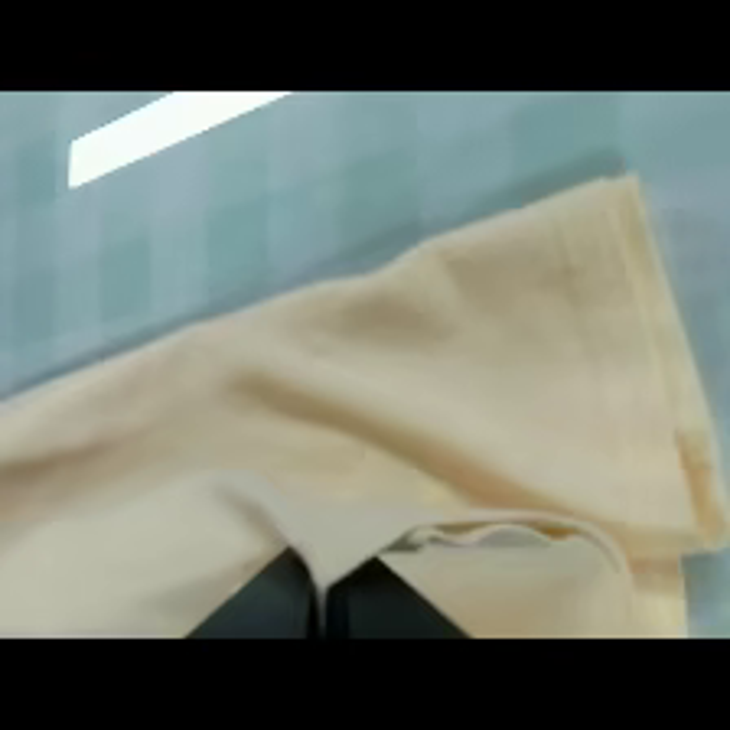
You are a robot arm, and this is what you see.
Q1. Please tell me the depth of point (474, 219) as seen from the camera. In centimetres, please. Round it. Leave out the unit.
A1. 29

Q2. Please tell me the depth of point (327, 272) as seen from the camera. In centimetres, please. Round it. Leave out the unit.
A2. 33

Q3. Please tell me the depth of point (510, 294) as seen from the camera. In centimetres, please. Round it. Leave out the unit.
A3. 28

Q4. Please tell me the depth of point (630, 275) as seen from the camera. In centimetres, please. Round it. Leave out the unit.
A4. 26

Q5. Please tell me the depth of point (340, 122) as seen from the camera. In centimetres, please. Round it. Leave out the unit.
A5. 33

Q6. Please tell me the depth of point (105, 174) as seen from the camera. In centimetres, please. Round it. Leave out the unit.
A6. 42

Q7. What is the depth value of point (633, 477) in centimetres? Round it. Leave out the unit.
A7. 25

